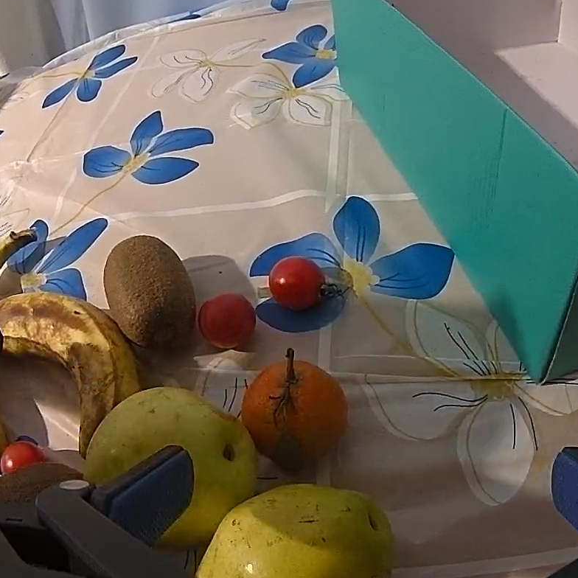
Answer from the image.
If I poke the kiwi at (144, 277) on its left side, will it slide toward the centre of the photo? yes
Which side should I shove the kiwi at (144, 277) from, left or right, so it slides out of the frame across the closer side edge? right
